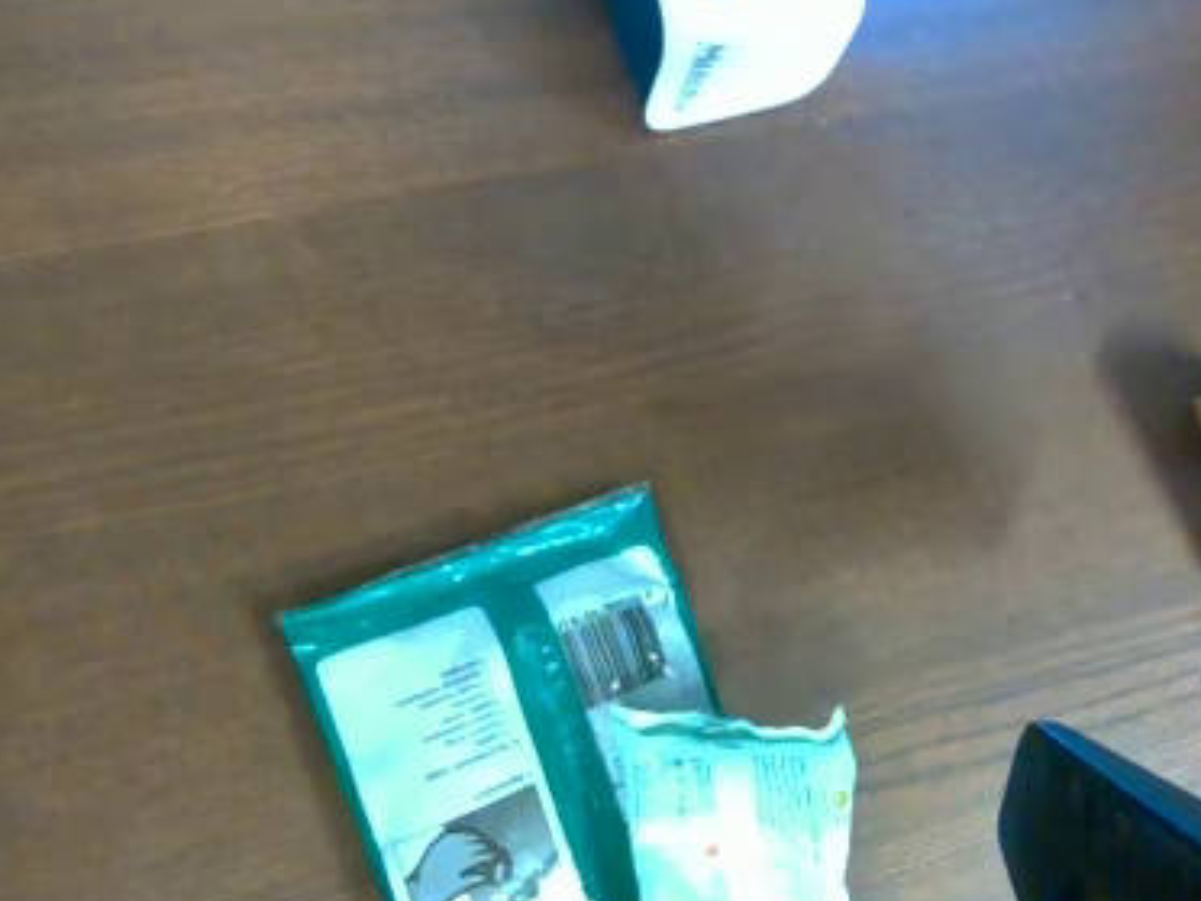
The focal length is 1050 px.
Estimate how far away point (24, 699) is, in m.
0.344
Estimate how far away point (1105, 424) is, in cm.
44.8
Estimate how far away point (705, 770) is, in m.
0.344
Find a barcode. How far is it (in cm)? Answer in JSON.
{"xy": [608, 637], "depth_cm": 36.7}
